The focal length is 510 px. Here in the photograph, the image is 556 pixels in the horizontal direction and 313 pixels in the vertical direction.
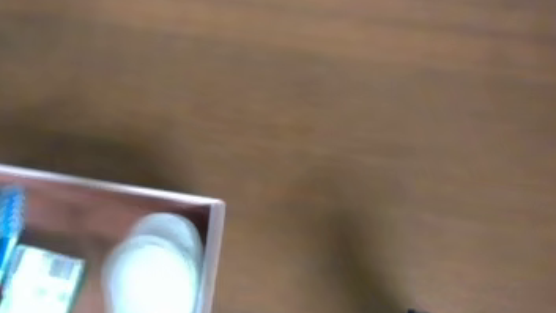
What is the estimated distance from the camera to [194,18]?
0.445 m

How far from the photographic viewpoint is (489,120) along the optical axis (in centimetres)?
45.5

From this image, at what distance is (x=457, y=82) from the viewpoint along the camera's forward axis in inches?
18.21

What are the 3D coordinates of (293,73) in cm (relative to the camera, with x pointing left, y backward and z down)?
(-1.2, -44.2, -7.1)

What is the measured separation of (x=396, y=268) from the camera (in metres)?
0.403

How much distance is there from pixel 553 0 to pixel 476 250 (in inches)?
9.98

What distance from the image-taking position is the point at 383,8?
1.560 feet

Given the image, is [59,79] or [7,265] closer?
[7,265]

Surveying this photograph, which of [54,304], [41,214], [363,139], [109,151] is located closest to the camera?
[54,304]

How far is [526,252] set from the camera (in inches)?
16.66

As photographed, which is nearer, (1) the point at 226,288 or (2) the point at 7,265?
(2) the point at 7,265

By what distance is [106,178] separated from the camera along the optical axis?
0.389m

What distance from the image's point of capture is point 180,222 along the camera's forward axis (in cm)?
28.8

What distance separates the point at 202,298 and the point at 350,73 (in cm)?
24.5

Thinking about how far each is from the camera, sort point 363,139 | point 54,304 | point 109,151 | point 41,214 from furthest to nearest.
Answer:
point 363,139 > point 109,151 > point 41,214 > point 54,304

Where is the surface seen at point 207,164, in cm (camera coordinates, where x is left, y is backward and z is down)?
(5.7, -40.6, 0.6)

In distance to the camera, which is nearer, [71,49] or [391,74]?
[71,49]

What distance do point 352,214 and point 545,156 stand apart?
6.82 inches

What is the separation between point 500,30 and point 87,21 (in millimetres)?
367

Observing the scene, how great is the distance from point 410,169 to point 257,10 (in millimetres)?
189

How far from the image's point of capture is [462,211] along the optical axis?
1.397 feet

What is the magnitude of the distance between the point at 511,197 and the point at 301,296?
0.190 metres

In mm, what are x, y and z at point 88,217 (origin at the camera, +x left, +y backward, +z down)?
(144, -375, 47)
